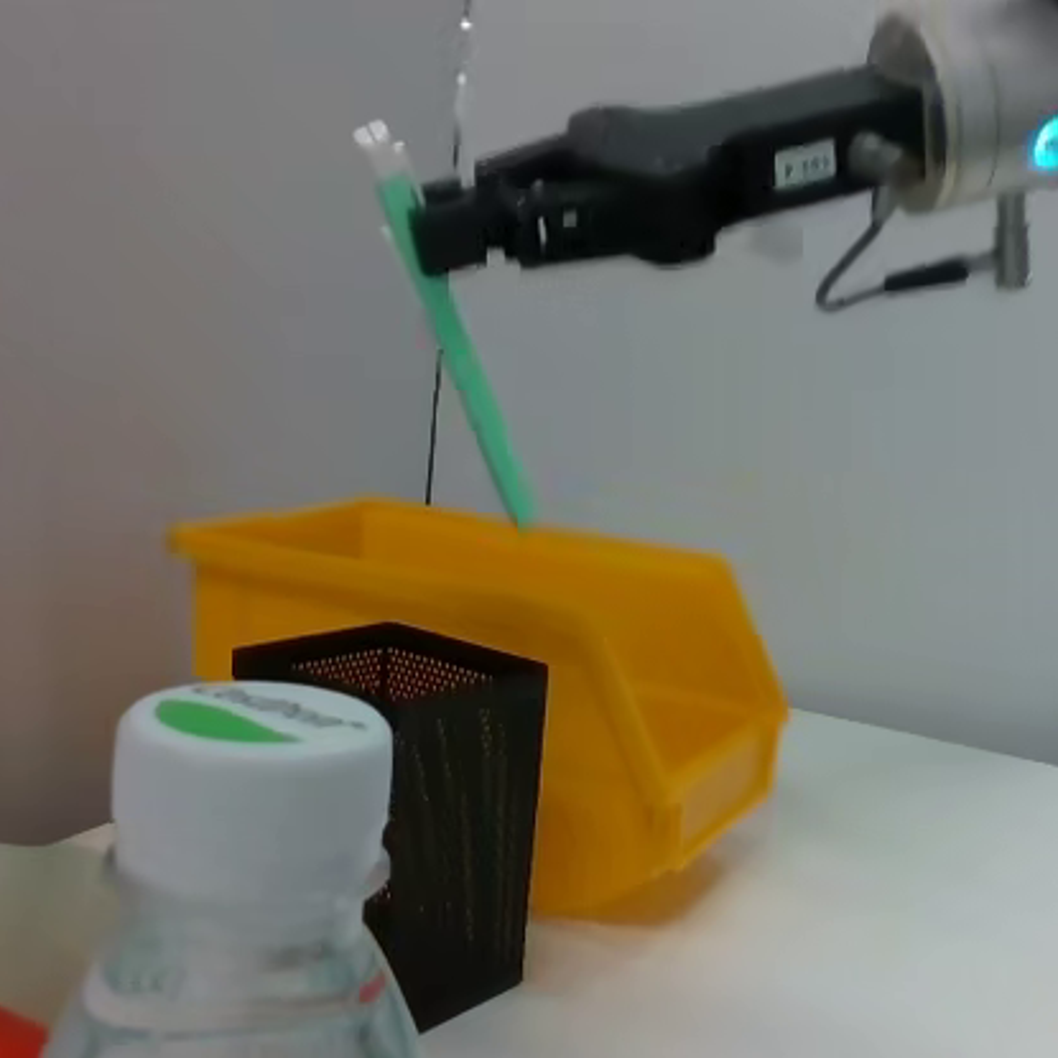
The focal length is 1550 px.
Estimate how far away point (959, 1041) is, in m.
0.507
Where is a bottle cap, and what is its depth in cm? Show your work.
Position in the image: (251, 786)
Edges: (113, 792), (388, 792)
Apparent size = 388 - 113 = 275 px
True size ≈ 3.1 cm
Depth = focal length · true size / apparent size = 1550 · 3.1 / 275 = 17.5 cm
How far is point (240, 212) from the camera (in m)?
0.731
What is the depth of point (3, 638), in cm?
62.7
